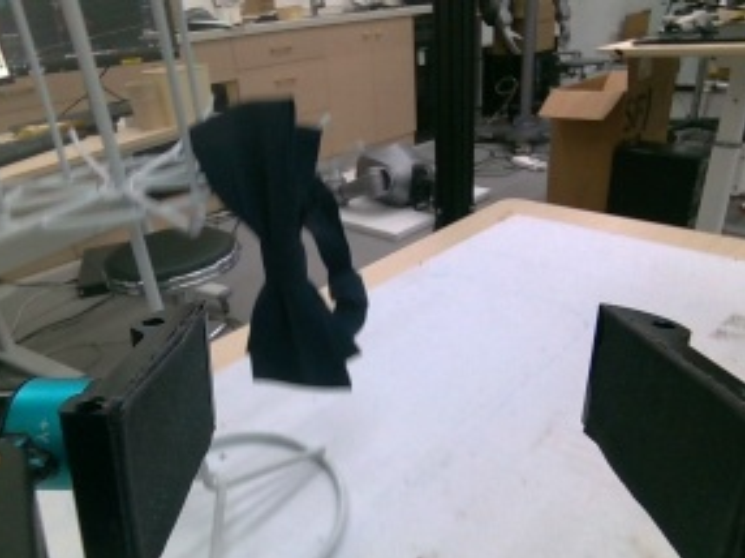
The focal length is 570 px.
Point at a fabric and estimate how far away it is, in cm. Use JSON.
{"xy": [253, 149], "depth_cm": 20.4}
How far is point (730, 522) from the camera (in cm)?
6.8
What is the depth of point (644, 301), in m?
0.514
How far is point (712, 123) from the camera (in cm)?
312.3
